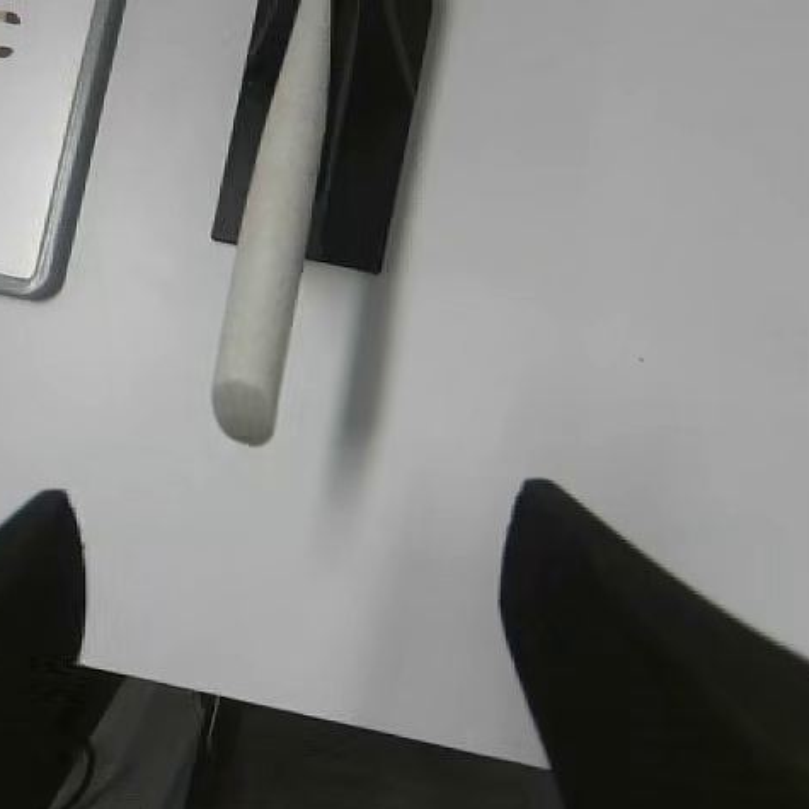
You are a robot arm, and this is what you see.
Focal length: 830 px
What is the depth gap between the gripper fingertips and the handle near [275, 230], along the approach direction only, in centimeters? about 12.9 cm
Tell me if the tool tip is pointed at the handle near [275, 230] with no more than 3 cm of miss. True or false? true
